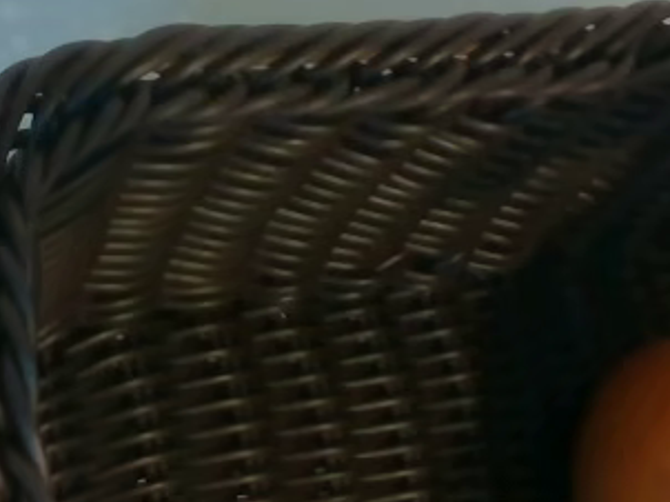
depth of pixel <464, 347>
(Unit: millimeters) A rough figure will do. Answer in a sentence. In camera coordinates, pixel <464, 347> has a depth of 249 millimeters.
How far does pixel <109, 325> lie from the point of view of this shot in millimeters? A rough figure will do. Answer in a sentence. The camera depth at pixel <109, 325> is 213 millimeters.
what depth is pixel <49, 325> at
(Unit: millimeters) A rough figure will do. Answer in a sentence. From the viewpoint of this photo, pixel <49, 325> is 208 millimeters away.
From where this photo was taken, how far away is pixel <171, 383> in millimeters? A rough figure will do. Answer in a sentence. From the viewpoint of this photo, pixel <171, 383> is 219 millimeters away.
